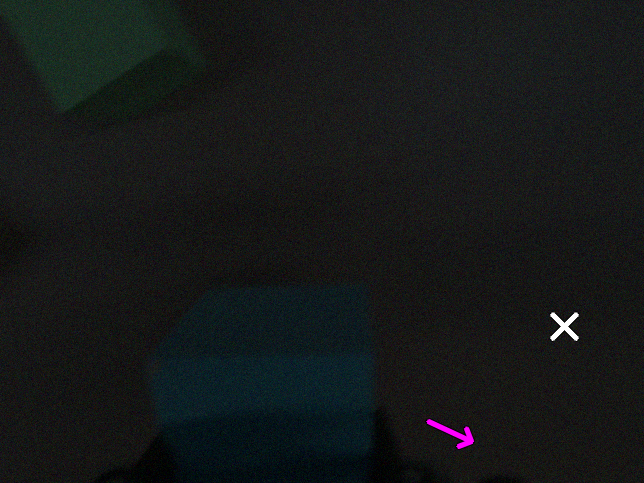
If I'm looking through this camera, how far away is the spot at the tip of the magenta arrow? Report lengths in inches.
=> 11.8 inches.
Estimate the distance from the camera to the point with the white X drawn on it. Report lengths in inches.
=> 11.1 inches.
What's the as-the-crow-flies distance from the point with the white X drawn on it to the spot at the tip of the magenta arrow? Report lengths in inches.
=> 3.7 inches.
